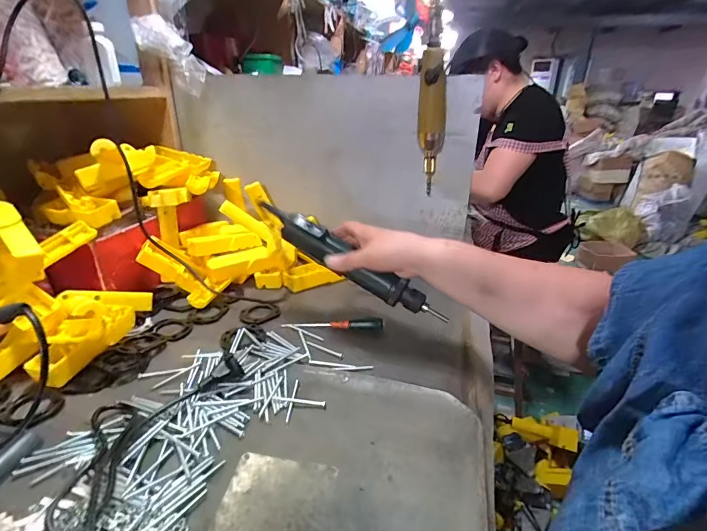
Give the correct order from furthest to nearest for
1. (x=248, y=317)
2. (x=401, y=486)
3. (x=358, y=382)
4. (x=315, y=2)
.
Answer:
(x=315, y=2) > (x=248, y=317) > (x=358, y=382) > (x=401, y=486)

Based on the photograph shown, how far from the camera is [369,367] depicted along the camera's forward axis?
461 mm

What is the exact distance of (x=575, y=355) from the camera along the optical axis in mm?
397

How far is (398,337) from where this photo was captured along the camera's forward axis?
51.7cm

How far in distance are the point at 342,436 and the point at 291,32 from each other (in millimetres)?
1250

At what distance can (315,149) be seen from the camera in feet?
2.202

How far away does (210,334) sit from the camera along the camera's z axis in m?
0.525

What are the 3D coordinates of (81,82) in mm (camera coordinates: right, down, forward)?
(-444, -298, 629)

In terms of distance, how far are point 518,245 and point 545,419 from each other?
51.3cm

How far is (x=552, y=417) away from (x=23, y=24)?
139.0 centimetres

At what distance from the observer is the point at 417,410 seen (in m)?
0.396

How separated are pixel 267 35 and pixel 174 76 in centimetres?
65.2

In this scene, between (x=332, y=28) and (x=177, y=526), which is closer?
(x=177, y=526)

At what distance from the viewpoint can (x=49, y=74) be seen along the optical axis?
0.589 m

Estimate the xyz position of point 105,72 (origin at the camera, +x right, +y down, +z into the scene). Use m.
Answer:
(-0.386, -0.300, 0.600)

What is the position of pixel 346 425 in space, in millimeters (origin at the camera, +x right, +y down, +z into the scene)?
(-6, 158, 382)

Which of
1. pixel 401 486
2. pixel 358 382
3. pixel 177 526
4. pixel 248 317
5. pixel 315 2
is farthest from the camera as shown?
pixel 315 2

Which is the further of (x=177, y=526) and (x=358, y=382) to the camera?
(x=358, y=382)

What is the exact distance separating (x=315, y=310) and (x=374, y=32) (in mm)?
2539

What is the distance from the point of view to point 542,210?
130.1 cm

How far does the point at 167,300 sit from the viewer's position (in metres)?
0.600

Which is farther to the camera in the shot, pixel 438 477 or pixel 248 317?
pixel 248 317

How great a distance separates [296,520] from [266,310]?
1.070 feet
